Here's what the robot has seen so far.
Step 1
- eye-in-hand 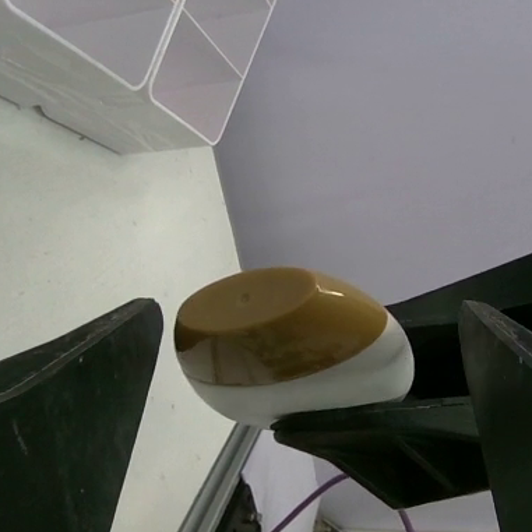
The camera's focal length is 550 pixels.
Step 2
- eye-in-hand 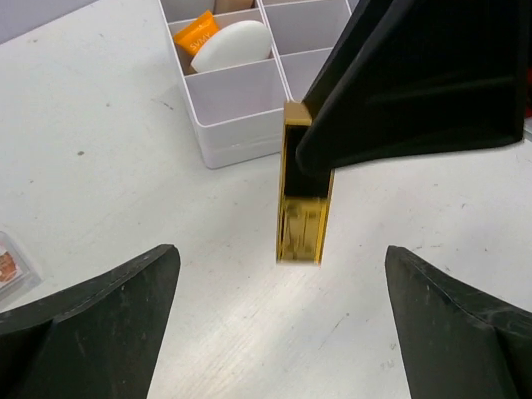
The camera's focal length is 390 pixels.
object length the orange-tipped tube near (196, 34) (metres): 0.045
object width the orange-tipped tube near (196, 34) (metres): 0.022
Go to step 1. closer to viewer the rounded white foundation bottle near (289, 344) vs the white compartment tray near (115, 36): rounded white foundation bottle
